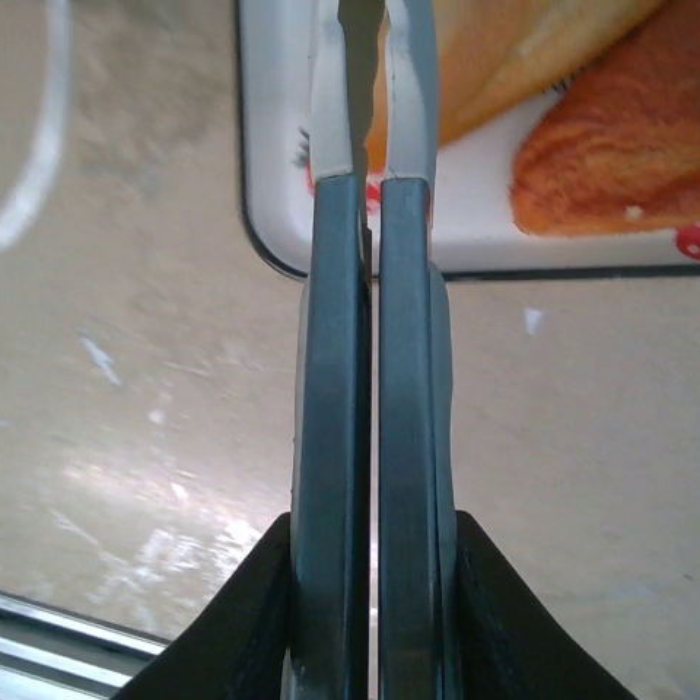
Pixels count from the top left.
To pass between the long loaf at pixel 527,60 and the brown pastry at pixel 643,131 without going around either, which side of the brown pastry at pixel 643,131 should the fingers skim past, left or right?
left
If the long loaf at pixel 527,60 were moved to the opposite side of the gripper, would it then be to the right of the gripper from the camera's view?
no
